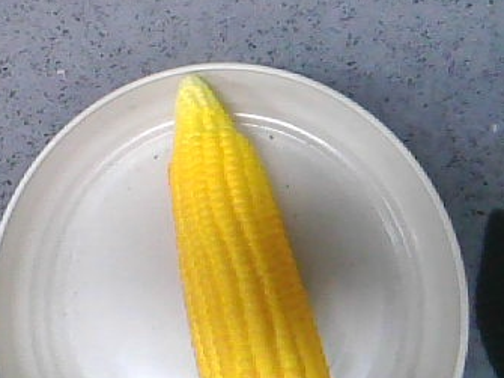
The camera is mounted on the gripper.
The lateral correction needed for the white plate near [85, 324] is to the left.
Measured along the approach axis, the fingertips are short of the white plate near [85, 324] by 6.4 in.
